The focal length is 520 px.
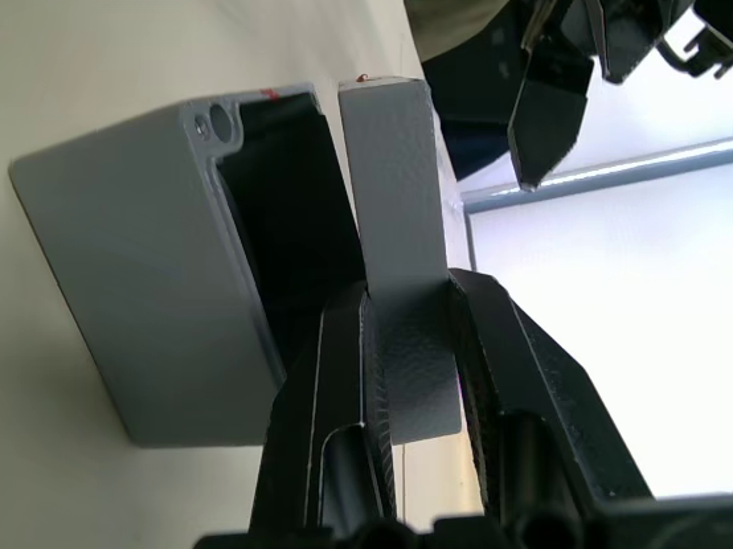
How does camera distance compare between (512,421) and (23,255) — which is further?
(23,255)

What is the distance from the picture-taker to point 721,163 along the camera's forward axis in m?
1.104

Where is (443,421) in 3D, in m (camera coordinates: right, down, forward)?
(0.015, 0.029, 0.105)

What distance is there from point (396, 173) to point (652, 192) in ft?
3.914

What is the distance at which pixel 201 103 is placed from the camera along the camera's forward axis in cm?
9.3

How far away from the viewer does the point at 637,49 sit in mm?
145

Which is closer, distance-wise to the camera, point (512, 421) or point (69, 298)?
point (512, 421)

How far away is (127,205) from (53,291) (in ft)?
0.084

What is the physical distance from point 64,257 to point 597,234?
112.7 cm

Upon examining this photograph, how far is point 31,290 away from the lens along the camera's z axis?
0.099 metres

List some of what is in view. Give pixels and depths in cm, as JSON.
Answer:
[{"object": "box", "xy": [151, 303], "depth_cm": 10.4}]

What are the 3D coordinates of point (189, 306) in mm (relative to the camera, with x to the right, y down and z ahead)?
(-35, 6, 103)

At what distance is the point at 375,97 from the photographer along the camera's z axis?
89mm

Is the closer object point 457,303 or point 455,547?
point 455,547

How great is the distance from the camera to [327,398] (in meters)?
0.068

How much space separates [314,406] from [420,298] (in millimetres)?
37

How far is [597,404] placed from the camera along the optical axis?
65 millimetres

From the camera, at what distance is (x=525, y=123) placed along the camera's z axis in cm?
19.5
